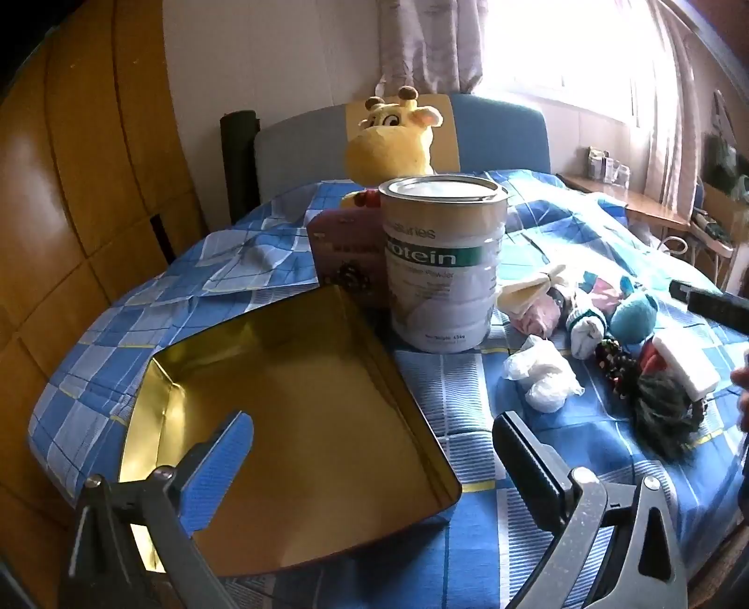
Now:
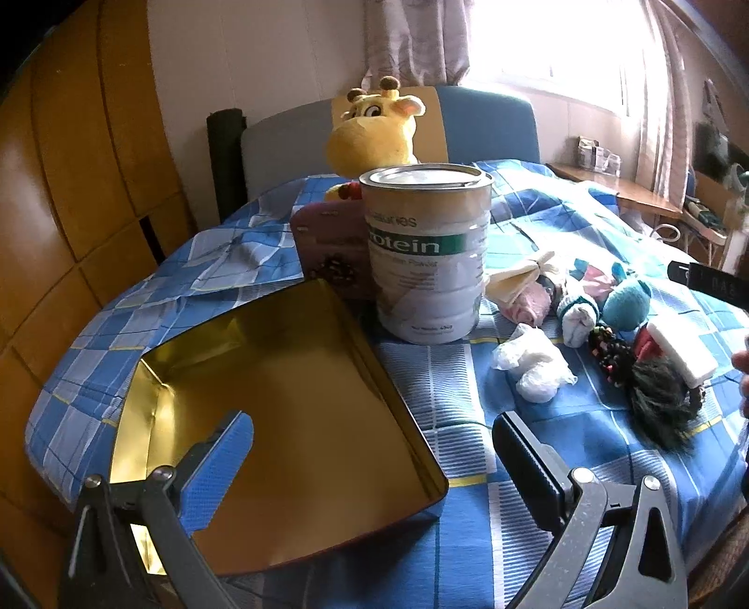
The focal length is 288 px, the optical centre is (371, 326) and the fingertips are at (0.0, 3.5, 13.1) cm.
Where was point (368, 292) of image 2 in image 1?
[383, 300]
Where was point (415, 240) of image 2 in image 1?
[433, 251]
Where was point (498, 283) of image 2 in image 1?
[510, 294]
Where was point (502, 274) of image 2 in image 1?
[514, 286]
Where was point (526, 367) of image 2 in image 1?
[536, 377]
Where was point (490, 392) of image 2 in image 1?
[500, 401]
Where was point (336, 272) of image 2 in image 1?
[351, 279]
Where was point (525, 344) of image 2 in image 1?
[535, 355]
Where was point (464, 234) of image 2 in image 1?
[480, 247]
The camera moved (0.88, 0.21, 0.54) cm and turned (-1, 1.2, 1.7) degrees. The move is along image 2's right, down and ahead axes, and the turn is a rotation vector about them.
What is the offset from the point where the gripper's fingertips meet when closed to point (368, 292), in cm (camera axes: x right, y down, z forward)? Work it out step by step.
Same point in image 1: (383, 300)
Lens distortion: small
With the camera's turn undone = (383, 300) rotated by (1, -1.2, -1.7) degrees = (376, 295)
Shift in x = 376 − 368 = 8 px, too small to triangulate
Depth ≈ 36.1 cm
Right of the camera = (x − centre x) × depth ÷ focal length = (368 − 371) × 36.1 ÷ 288 = -0.4 cm
Down from the camera = (y − centre y) × depth ÷ focal length = (292 − 326) × 36.1 ÷ 288 = -4.3 cm
Offset = (right, down, depth) − fingertips = (-0.4, -4.3, 36.1) − (0.0, 3.5, 13.1) = (-0.4, -7.8, 23.0) cm
Would the fingertips close on that exact spot? no
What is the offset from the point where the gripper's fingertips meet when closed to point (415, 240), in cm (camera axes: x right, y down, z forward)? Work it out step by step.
Same point in image 1: (433, 251)
Lens distortion: small
With the camera's turn undone = (433, 251) rotated by (1, -1.2, -1.7) degrees = (425, 244)
Shift in x = 425 − 415 = 10 px
Pixels from centre = 425 − 371 = 54 px
Depth = (focal length × move right − pixels from centre × move ahead) ÷ shift = (288 × 0.88 − 54 × 0.54) ÷ 10 = (253.44 − 29.16) ÷ 10 = 224.28 ÷ 10 = 22.4 cm
Right of the camera ≈ 3.6 cm
Down from the camera ≈ -7.0 cm
Offset = (right, down, depth) − fingertips = (3.6, -7.0, 22.4) − (0.0, 3.5, 13.1) = (3.6, -10.5, 9.3) cm
Would the fingertips close on that exact spot? no
